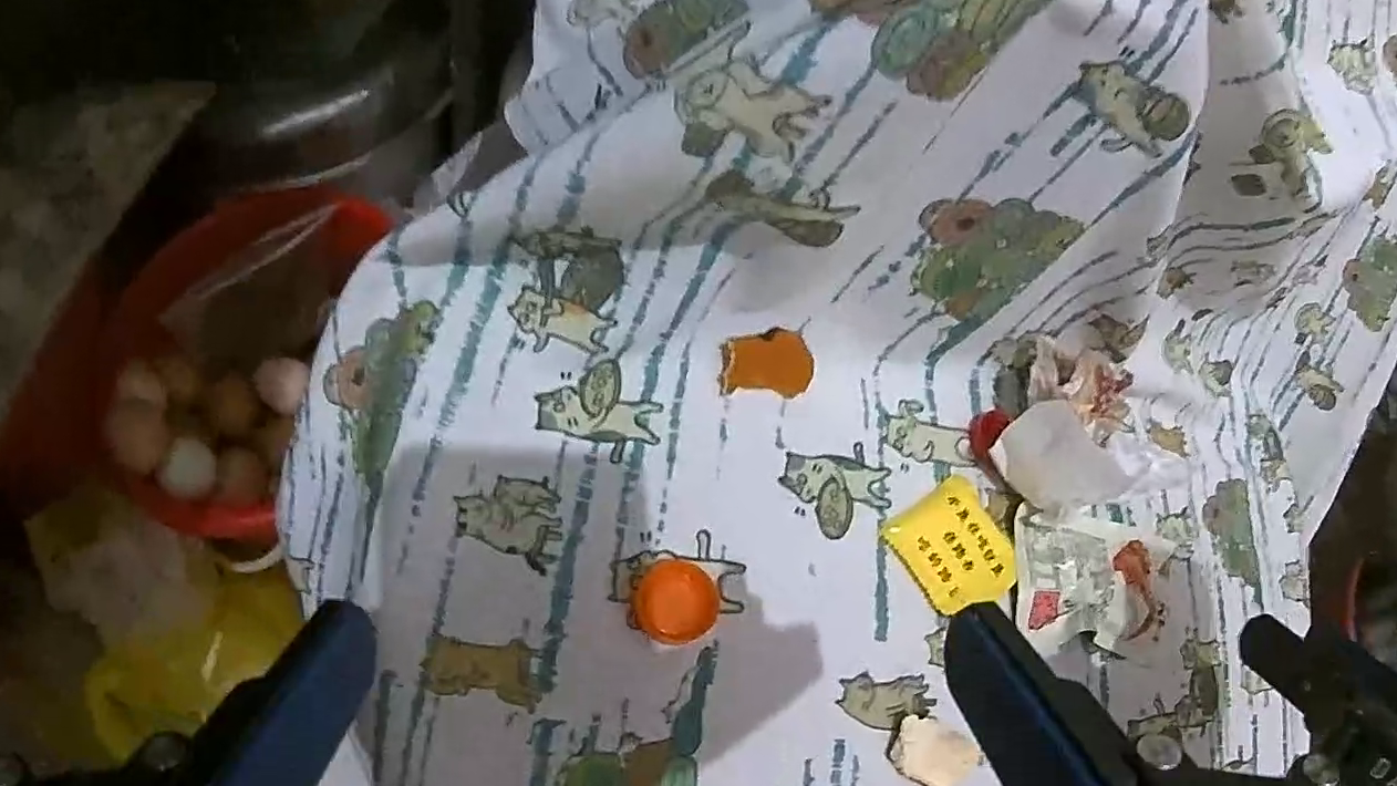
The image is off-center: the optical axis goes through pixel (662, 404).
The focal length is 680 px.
x, y, z in centimetres of the yellow wrapper relative to the camera (x right, y down, z forward)?

12.7, 5.9, 27.3

